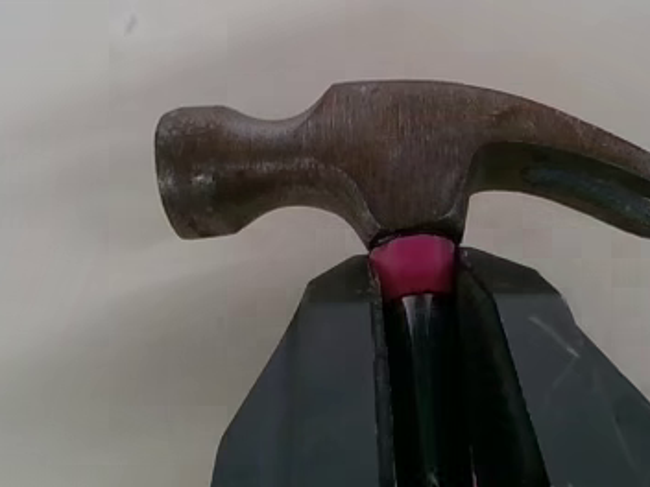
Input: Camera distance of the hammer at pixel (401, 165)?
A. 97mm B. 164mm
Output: A
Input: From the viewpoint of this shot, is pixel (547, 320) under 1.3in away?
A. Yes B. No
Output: B
